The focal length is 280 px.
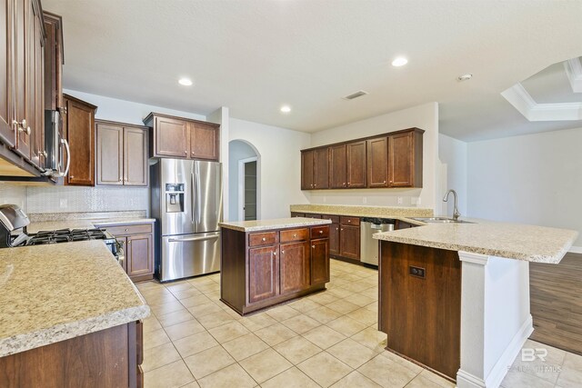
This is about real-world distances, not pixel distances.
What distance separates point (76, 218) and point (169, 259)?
1.33 meters

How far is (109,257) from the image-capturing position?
138 centimetres

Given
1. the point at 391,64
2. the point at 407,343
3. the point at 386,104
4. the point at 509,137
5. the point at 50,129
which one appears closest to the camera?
the point at 50,129

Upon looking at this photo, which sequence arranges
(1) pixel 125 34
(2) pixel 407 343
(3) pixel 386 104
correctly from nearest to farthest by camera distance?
(2) pixel 407 343 → (1) pixel 125 34 → (3) pixel 386 104

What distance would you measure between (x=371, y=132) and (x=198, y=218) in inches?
132

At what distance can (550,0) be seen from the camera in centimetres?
197

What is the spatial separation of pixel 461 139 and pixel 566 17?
193 inches

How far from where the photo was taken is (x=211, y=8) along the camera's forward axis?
2090mm

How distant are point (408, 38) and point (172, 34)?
6.81 ft

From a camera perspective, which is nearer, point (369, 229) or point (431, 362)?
point (431, 362)

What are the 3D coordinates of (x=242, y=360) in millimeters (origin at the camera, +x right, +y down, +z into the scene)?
(-357, 1221, 2029)

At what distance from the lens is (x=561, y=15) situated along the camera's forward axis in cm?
214

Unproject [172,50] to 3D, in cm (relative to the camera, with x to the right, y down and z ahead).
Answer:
(-115, -139, 267)

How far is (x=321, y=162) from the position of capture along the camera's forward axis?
572 cm

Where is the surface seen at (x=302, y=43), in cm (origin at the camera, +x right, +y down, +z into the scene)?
(10, -139, 255)

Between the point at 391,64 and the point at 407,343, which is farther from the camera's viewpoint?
the point at 391,64

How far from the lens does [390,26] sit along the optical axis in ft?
7.49

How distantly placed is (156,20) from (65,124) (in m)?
1.72

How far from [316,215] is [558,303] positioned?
11.6 ft

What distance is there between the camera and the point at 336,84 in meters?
3.52

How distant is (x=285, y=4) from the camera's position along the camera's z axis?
2039 mm

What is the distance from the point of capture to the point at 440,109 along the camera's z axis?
14.6 ft

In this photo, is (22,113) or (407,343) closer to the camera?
(22,113)
